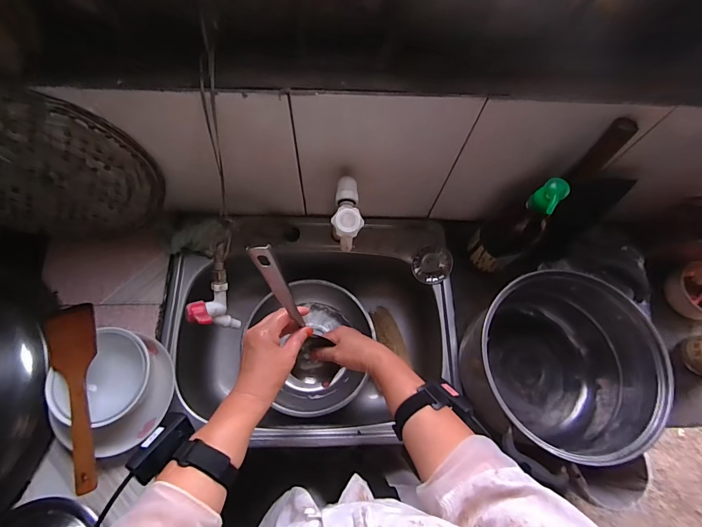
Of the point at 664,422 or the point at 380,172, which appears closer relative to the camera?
the point at 664,422

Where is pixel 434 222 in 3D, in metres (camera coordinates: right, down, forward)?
(0.173, -0.085, 0.775)

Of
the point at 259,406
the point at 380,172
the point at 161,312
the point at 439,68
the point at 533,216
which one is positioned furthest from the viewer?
the point at 380,172

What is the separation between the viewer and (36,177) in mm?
563

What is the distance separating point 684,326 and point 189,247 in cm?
99.5

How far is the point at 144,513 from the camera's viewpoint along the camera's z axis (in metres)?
0.323

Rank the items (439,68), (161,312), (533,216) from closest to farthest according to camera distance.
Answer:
(439,68) → (533,216) → (161,312)

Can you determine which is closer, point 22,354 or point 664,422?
point 664,422

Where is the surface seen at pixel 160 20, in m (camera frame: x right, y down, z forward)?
(-0.218, -0.279, 0.427)

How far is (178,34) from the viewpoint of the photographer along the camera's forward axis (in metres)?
0.432

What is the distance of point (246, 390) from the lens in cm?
43.0

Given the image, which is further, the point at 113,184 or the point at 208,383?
the point at 208,383

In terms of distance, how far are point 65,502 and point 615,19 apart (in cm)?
93.0

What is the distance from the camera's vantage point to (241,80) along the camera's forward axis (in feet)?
1.576

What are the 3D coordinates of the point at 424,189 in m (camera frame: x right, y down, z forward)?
(0.176, -0.177, 0.891)

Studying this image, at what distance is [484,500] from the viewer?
35.1 cm

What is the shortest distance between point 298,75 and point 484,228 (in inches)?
16.19

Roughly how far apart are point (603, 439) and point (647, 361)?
0.137 m

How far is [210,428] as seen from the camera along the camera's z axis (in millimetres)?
401

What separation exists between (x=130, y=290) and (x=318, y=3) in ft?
1.844

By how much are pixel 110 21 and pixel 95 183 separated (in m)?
0.261

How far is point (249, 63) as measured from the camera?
470mm

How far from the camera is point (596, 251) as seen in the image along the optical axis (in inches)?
29.76
